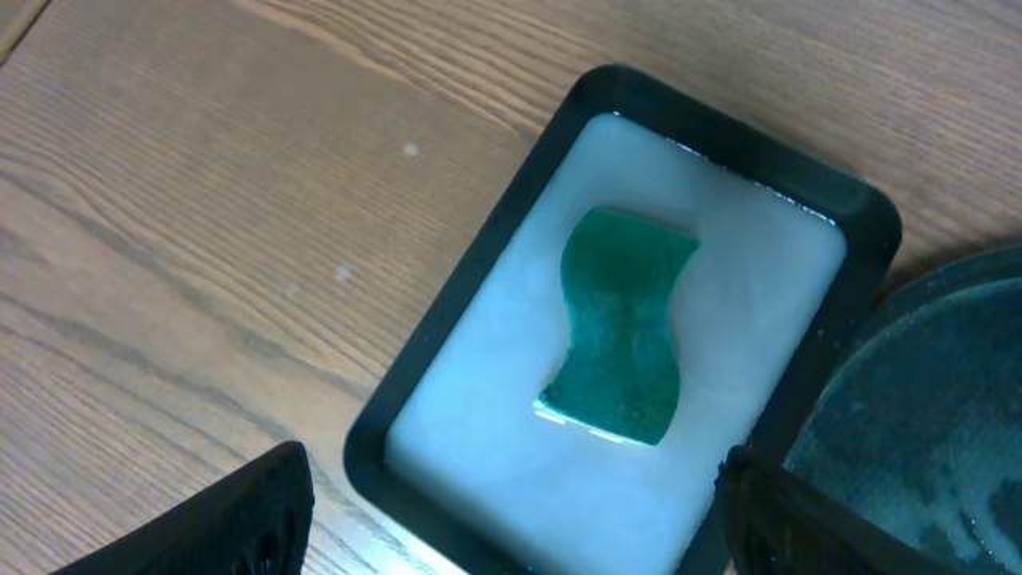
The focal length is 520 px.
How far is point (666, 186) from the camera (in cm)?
30.9
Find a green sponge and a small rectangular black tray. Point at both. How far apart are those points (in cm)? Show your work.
Green sponge: pixel (612, 390), depth ≈ 26.2 cm
Small rectangular black tray: pixel (615, 88), depth ≈ 29.8 cm
Gap across the image ≈ 16.6 cm
Depth gap = 29.8 - 26.2 = 3.6 cm
Straight-line distance = √(gap across the image² + depth gap²) = √(16.6² + 3.6²) = 17.0 cm
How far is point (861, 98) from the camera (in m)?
0.31
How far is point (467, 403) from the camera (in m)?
0.29
